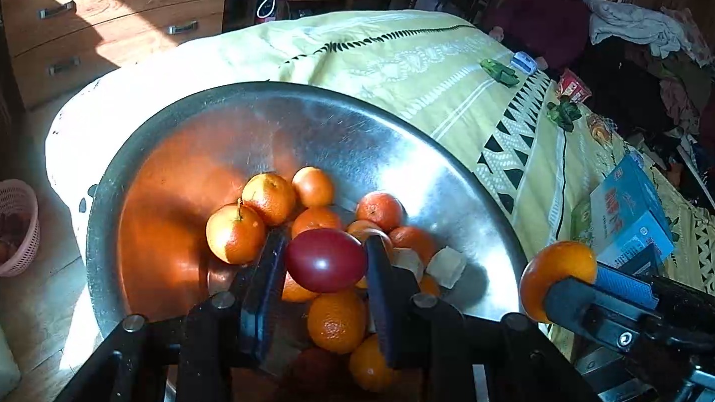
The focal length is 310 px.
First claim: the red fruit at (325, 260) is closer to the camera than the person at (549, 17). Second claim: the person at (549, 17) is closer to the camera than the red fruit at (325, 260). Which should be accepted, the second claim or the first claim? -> the first claim
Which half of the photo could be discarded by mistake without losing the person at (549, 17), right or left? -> left
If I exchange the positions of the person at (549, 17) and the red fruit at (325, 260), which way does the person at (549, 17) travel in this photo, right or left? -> left
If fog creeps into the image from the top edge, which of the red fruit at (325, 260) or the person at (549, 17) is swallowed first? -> the person
